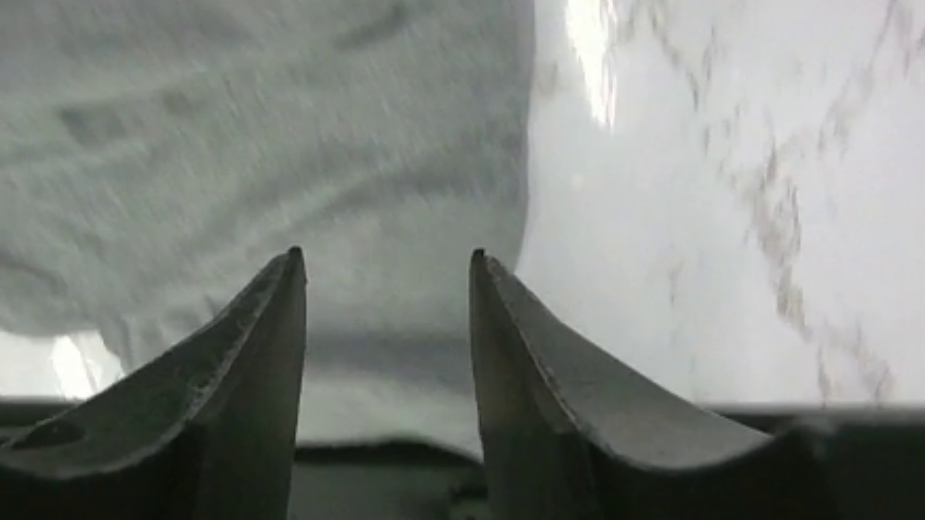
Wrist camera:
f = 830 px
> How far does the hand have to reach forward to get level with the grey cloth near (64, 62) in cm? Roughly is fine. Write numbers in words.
Seventeen centimetres.
